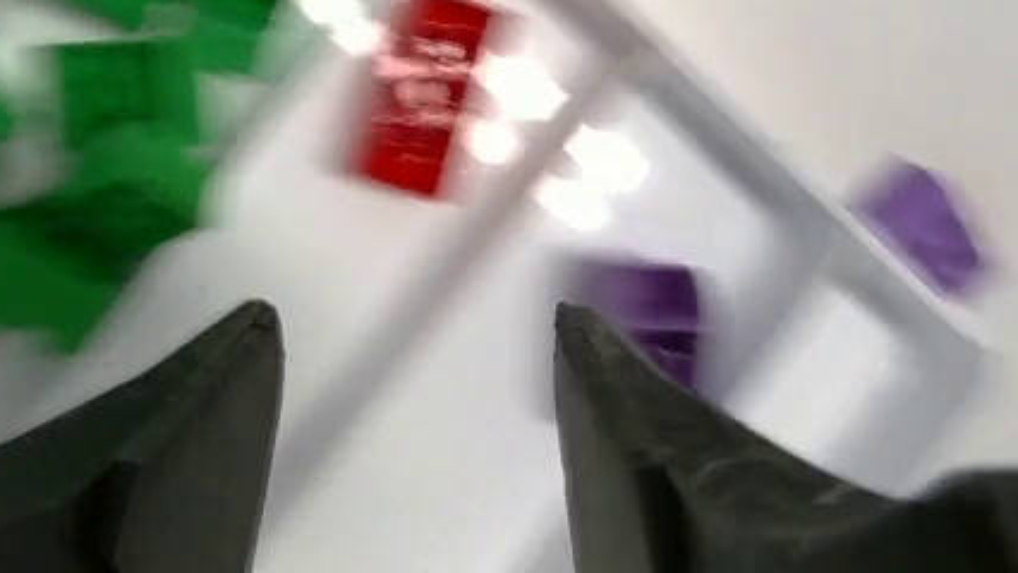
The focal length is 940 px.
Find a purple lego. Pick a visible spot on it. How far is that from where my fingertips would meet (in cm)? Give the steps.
Where the fingertips would meet: at (415, 323), depth ≈ 14.9 cm
Purple lego: at (906, 207), depth ≈ 36.3 cm
Ahead = object depth - fingertip depth = 36.3 - 14.9 = 21.4 cm
Right of the fingertips ≈ 18.3 cm
Down from the fingertips ≈ -2.1 cm
Distance = sqrt(ahead^2 + right^2 + down^2) = sqrt(21.4^2 + 18.3^2 + (-2.1)^2) = 28.2 cm
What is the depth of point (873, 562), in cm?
4.3
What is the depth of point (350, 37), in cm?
30.4
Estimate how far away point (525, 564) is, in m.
0.349
